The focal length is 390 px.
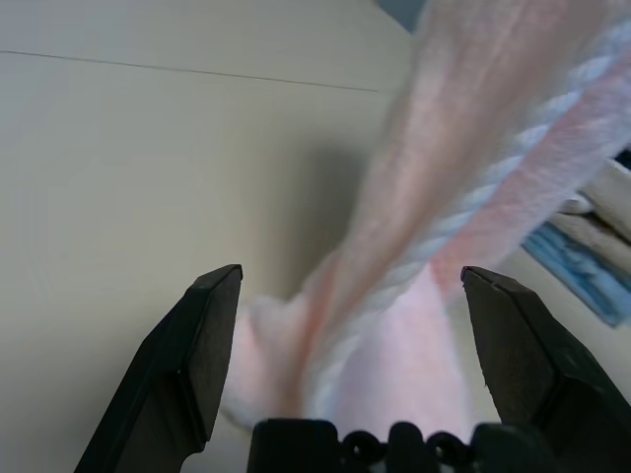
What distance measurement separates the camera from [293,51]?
464 millimetres

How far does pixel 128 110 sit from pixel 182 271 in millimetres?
142

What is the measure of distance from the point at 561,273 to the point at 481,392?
19.6cm

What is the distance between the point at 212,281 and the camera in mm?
102

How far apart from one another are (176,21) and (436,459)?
0.46 metres

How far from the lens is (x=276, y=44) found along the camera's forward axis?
1.504 feet

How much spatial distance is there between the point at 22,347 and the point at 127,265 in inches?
2.19

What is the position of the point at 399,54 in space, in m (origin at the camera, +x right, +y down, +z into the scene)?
(0.138, -0.302, 0.630)

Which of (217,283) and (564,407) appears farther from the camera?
(217,283)

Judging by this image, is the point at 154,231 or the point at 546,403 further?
the point at 154,231

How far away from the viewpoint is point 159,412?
0.238 ft

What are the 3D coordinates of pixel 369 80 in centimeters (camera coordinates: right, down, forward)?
(7.0, -20.6, 49.9)

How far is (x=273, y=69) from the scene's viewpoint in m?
0.41

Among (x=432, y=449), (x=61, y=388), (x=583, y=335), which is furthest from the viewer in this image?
(x=583, y=335)

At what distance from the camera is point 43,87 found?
0.842 ft

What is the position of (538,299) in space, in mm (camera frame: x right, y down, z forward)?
(54, 14, 93)

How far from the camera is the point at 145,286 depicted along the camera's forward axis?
0.630 feet

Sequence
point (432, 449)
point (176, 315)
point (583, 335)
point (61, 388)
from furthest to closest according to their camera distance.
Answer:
point (583, 335) → point (61, 388) → point (176, 315) → point (432, 449)

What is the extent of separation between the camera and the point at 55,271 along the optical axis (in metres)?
0.18

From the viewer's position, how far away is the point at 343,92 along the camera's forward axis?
444 mm

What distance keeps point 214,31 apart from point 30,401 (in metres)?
0.40

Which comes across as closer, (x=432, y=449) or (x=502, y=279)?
(x=432, y=449)

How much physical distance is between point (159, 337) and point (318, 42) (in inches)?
20.63
